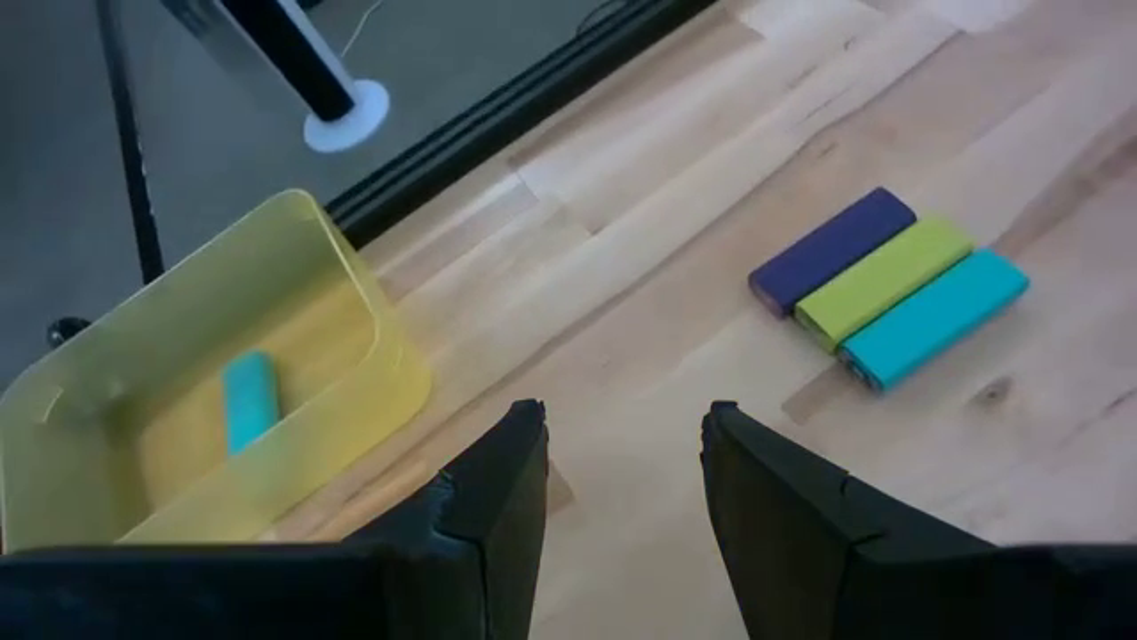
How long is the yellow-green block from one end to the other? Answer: About 7.9 cm.
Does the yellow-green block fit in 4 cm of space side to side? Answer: Yes.
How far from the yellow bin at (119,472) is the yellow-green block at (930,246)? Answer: About 42.8 cm.
